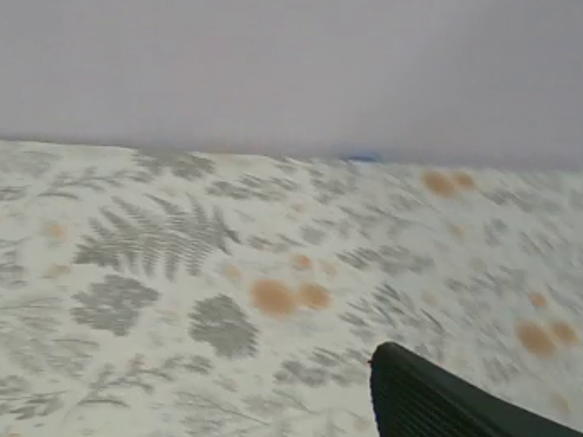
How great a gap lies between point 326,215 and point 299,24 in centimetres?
18.6

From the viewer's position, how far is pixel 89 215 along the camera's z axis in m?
0.606

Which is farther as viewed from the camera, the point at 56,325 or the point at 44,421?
the point at 56,325

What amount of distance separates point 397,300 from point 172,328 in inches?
8.86

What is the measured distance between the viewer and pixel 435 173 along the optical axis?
2.788 feet

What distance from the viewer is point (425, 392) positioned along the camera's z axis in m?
0.120

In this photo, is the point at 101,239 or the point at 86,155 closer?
the point at 101,239

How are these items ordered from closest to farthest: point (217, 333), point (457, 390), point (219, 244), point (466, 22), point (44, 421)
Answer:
1. point (457, 390)
2. point (44, 421)
3. point (217, 333)
4. point (219, 244)
5. point (466, 22)

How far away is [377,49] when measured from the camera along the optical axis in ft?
2.327

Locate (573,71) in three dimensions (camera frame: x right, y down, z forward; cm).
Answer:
(29.1, -15.3, 83.1)

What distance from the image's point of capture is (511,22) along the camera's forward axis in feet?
2.436

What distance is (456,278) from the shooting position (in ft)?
2.415

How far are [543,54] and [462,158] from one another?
0.475 feet

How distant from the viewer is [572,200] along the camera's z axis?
36.14 inches

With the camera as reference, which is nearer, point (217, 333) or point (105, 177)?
point (217, 333)

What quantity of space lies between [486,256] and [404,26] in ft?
0.817

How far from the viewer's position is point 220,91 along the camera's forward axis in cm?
67.9

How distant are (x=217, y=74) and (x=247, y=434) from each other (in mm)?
323

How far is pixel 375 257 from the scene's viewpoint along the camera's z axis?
2.336ft

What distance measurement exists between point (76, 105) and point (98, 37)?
0.074 meters

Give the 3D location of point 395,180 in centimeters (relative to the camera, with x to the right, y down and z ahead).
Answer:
(10.7, -3.9, 81.2)

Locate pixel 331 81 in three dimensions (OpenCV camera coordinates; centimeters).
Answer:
(3.5, -13.1, 71.9)

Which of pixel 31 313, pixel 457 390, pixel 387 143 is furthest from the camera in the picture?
pixel 387 143
